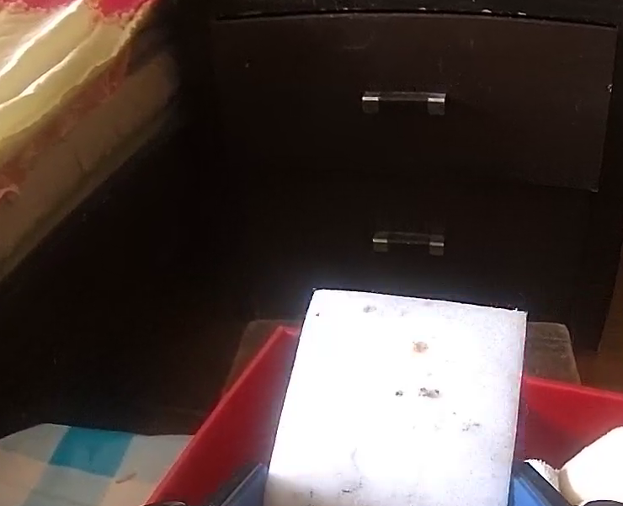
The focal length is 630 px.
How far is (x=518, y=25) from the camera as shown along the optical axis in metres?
0.589

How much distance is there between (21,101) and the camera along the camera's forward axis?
473 millimetres

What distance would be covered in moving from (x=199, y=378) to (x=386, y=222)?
0.302 metres

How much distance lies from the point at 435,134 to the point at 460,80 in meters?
0.068

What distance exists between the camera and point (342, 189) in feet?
2.470

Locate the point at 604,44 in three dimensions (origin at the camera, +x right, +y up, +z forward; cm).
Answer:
(28.8, 22.2, 56.8)

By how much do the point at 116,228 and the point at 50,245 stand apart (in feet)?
0.340

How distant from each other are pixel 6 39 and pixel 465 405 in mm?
609

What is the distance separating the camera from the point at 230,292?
882 mm

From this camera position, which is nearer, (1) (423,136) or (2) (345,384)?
(2) (345,384)

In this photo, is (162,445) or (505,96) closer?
(162,445)

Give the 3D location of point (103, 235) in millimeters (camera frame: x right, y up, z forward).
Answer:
(-209, 21, 612)

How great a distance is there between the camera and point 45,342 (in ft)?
1.691

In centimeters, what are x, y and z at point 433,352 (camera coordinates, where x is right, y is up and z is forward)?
(2.8, -2.3, 14.4)

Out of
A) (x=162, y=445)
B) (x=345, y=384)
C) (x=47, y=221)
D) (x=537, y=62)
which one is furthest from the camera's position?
(x=537, y=62)

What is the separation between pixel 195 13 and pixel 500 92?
0.353 m

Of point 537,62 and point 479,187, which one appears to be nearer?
point 537,62

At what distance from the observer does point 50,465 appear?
0.379 meters

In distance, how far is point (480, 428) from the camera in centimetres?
13.1

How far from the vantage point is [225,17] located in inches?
26.77

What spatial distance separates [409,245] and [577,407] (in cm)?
46.7

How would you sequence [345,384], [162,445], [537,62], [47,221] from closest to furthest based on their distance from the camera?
[345,384] < [162,445] < [47,221] < [537,62]

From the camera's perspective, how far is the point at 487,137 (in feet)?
2.164
